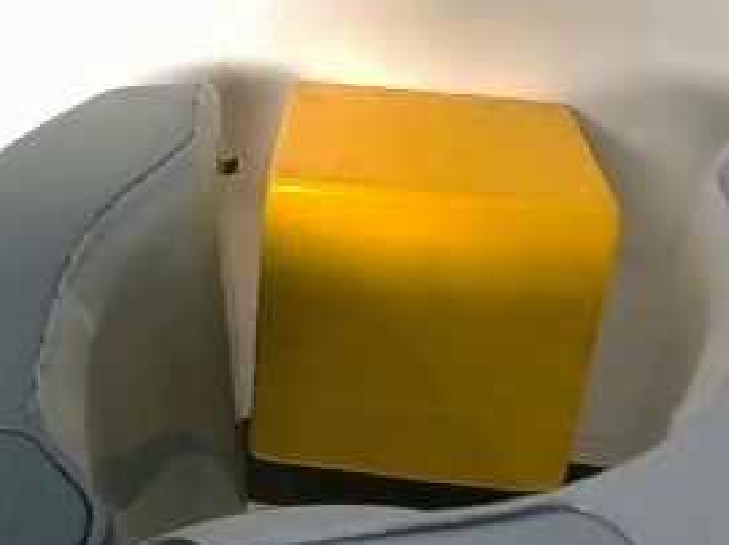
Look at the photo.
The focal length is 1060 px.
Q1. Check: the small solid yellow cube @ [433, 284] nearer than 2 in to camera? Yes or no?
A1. no

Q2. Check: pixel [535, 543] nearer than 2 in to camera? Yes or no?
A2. no

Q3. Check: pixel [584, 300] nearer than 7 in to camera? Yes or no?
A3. yes

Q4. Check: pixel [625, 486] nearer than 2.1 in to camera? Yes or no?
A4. no

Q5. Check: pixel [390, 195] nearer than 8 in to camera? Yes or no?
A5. yes

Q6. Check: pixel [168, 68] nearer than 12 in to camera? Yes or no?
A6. yes

